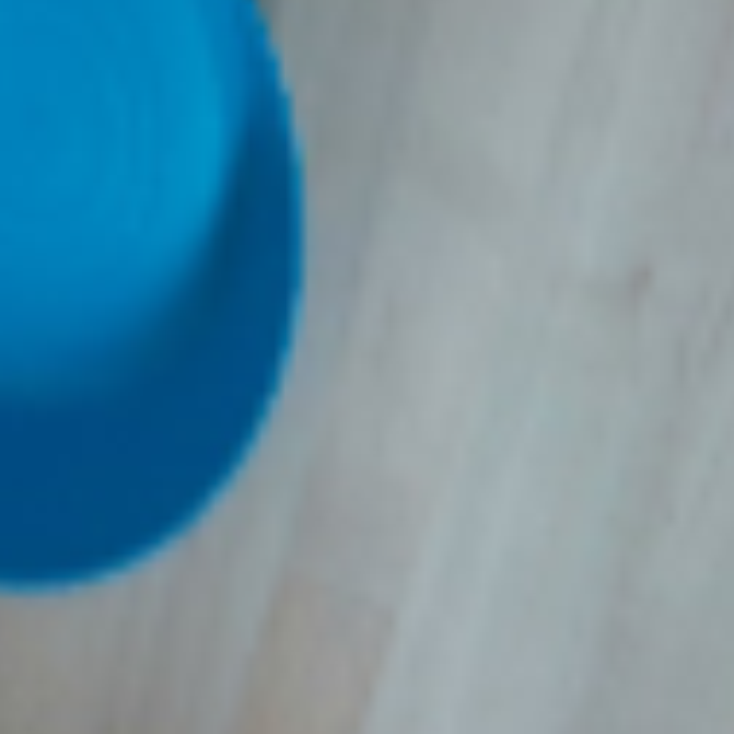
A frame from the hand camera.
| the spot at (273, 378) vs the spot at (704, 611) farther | The spot at (704, 611). |
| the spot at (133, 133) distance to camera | 334 millimeters. |
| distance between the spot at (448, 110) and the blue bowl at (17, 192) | 98 millimeters. |
